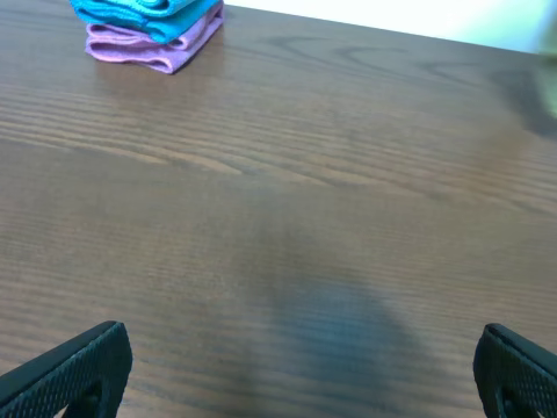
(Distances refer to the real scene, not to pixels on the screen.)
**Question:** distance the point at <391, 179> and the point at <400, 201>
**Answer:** Best guess: 26 mm.

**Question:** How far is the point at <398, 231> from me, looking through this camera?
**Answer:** Somewhere near 293 mm.

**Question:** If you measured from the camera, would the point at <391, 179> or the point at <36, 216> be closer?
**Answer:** The point at <36, 216>, by the look of it.

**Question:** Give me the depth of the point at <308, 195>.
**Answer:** Approximately 309 mm.

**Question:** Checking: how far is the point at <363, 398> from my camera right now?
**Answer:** That's 208 mm.

